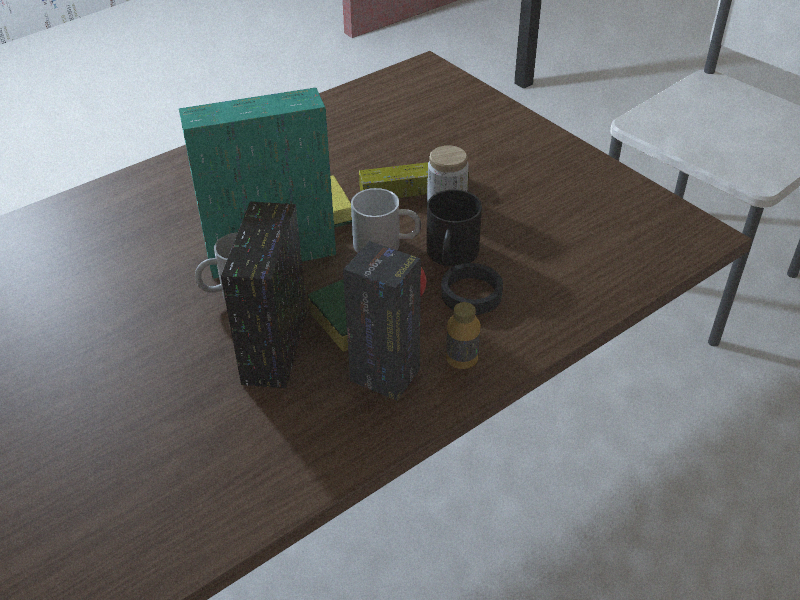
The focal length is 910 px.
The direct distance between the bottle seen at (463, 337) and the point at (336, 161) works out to 0.57 meters.
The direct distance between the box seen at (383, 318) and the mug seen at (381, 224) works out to 0.31 meters.
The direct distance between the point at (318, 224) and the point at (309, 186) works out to 0.08 meters.
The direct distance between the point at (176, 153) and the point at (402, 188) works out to 0.45 meters.
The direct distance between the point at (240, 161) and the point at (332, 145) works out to 0.43 meters.
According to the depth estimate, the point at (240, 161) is 1.32 meters from the camera.
